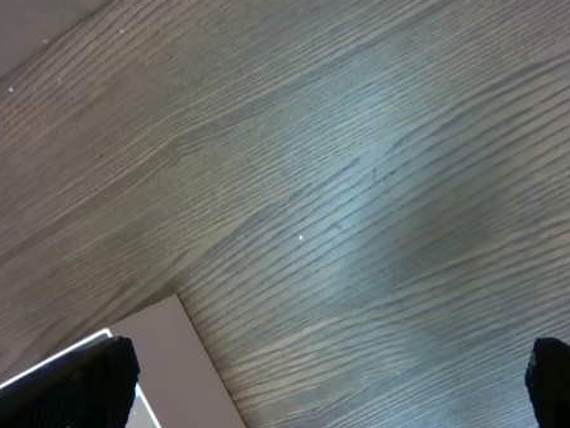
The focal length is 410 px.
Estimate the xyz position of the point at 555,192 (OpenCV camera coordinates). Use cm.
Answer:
(22.7, -1.8, 32.4)

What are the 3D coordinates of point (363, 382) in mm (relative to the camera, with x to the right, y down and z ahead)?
(74, 158, 380)

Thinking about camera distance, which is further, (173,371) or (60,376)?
(173,371)

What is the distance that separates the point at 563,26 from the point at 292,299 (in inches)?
13.08

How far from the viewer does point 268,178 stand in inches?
15.44

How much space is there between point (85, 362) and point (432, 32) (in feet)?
1.18

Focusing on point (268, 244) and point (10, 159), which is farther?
point (10, 159)

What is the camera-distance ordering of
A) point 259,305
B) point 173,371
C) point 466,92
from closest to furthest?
point 466,92, point 173,371, point 259,305

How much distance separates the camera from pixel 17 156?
18.40 inches

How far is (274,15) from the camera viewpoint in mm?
380

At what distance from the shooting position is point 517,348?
0.34 meters

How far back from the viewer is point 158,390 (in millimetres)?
337

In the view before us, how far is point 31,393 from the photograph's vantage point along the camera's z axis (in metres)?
0.07

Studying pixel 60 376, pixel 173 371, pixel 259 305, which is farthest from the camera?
pixel 259 305

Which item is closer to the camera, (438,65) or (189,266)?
(438,65)

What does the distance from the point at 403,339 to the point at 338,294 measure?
0.236 ft

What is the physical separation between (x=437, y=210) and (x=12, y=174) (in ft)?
1.46

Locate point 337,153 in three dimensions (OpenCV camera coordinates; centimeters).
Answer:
(4.8, -5.6, 37.3)

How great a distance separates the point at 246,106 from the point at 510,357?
0.33m

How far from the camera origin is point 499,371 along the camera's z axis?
1.135 feet

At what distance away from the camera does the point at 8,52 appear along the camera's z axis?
1.405ft

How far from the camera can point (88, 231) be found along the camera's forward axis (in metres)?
0.45

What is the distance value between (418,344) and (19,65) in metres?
0.49
